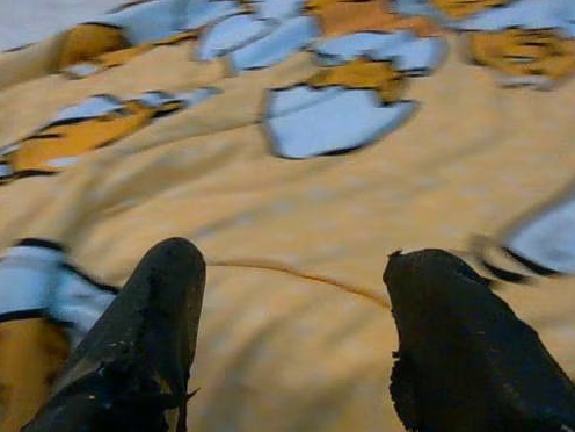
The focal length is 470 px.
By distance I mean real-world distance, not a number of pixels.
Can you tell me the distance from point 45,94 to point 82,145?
0.508 feet

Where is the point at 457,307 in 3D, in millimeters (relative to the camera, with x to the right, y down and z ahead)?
(27, 15, 76)

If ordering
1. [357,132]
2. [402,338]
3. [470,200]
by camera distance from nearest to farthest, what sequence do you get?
[402,338] < [470,200] < [357,132]

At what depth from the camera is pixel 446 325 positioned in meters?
0.077

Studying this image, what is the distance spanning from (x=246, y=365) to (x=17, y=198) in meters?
0.227

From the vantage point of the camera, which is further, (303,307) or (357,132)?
(357,132)

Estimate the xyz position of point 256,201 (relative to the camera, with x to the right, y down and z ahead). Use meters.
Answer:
(-0.021, -0.009, 0.309)

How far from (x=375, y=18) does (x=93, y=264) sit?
0.445 m

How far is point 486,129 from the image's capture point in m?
0.360

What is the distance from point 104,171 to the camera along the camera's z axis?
333 millimetres

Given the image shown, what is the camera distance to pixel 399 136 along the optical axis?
1.197 ft

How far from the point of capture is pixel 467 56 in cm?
45.3

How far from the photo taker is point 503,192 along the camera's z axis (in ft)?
1.000

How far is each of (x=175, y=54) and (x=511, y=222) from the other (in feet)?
1.377

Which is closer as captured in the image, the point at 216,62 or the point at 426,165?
the point at 426,165

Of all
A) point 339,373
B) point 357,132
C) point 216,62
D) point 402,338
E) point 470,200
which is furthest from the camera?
point 216,62

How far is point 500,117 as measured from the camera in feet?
1.216

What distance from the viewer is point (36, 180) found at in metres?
0.358

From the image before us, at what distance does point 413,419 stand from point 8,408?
29.9 centimetres

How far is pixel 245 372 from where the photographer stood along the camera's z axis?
251 millimetres

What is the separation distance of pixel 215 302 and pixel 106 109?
27.4cm

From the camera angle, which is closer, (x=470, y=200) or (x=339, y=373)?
(x=339, y=373)

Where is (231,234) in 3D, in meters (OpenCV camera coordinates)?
(-0.035, 0.011, 0.288)
